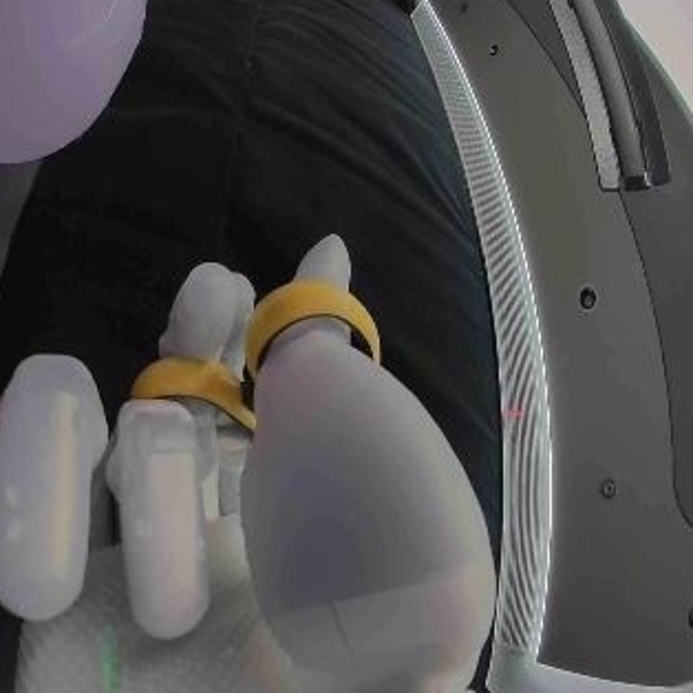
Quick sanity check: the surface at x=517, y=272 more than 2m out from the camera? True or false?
false
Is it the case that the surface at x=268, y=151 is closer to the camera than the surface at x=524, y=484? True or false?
true
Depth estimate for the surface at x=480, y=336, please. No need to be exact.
1.4m
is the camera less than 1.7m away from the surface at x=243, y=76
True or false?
true
